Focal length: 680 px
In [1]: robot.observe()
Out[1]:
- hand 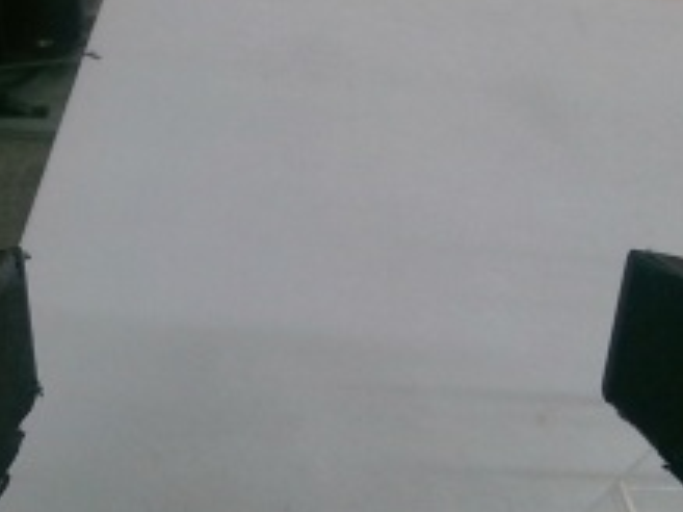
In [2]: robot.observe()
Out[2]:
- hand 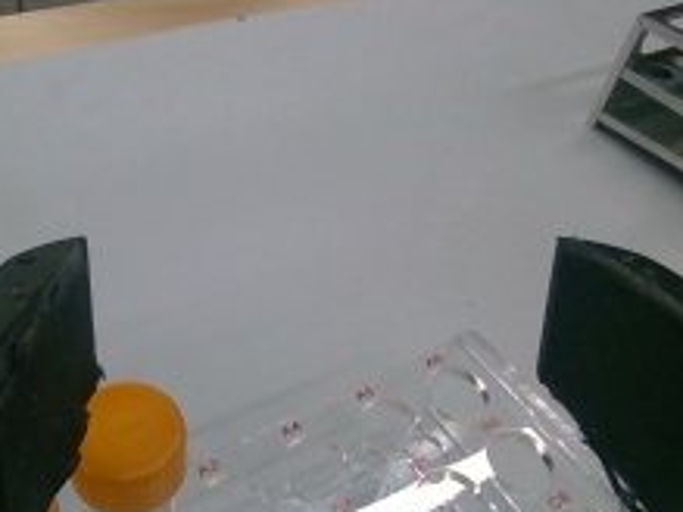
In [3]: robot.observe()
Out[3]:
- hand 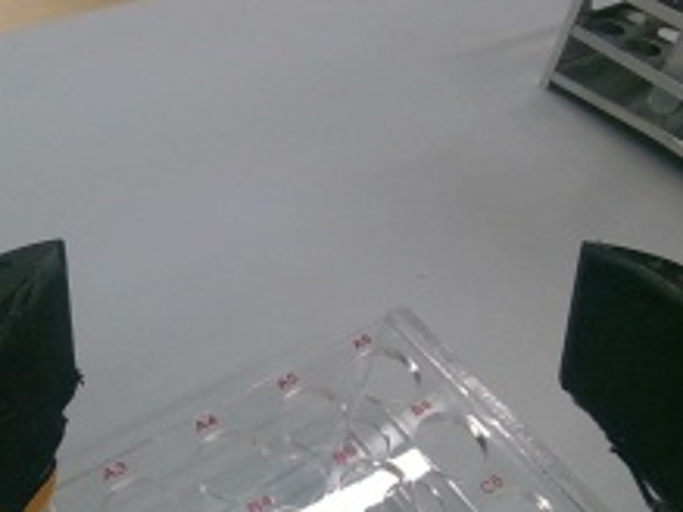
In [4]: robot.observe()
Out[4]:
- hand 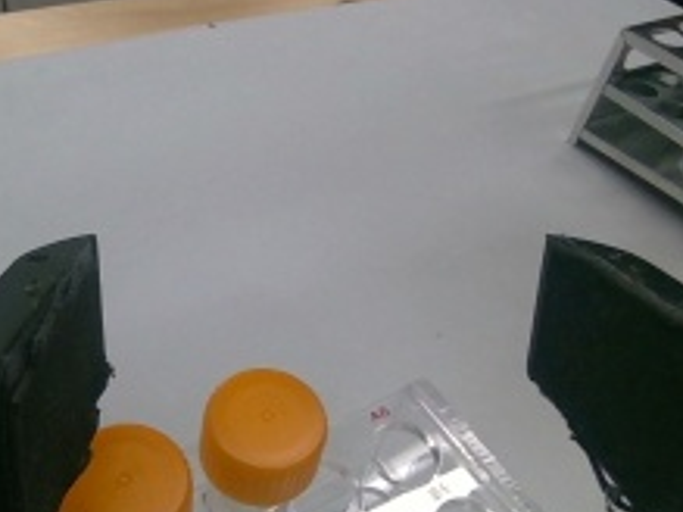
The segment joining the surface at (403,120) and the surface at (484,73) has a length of 9 cm.
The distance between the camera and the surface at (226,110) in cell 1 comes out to 28 cm.
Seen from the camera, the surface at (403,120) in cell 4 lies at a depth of 42 cm.
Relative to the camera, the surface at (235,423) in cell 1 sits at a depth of 18 cm.
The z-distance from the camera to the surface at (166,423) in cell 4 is 24 cm.
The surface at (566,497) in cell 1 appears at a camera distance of 18 cm.
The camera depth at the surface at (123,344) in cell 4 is 26 cm.
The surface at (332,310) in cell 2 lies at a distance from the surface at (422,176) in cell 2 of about 12 cm.
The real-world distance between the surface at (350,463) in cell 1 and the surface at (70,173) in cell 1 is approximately 14 cm.
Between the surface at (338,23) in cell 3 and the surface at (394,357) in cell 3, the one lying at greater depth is the surface at (338,23) in cell 3.
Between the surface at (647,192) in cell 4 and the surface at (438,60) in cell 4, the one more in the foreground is the surface at (647,192) in cell 4.
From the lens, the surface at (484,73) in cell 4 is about 48 cm away.
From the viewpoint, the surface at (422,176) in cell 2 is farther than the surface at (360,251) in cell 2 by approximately 5 cm.
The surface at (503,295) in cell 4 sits 32 cm from the camera.
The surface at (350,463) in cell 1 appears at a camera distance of 17 cm.
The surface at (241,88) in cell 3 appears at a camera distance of 39 cm.
